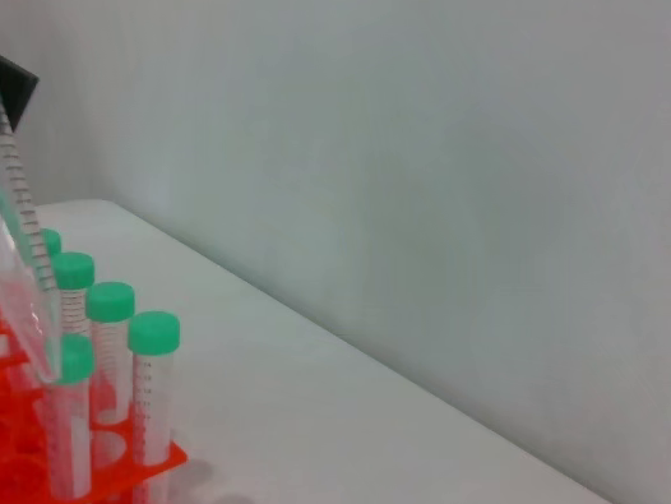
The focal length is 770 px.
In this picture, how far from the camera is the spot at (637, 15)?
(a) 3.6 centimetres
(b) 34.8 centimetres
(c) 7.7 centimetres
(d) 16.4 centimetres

(b)

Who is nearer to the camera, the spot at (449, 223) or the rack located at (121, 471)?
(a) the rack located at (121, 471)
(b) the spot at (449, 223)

(a)

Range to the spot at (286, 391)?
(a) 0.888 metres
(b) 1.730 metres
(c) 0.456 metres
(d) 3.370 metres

(c)

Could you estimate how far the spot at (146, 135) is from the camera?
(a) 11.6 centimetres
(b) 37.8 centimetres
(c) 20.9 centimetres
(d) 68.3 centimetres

(d)

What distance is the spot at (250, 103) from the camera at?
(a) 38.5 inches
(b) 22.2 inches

(b)

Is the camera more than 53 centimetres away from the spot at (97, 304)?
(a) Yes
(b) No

(b)

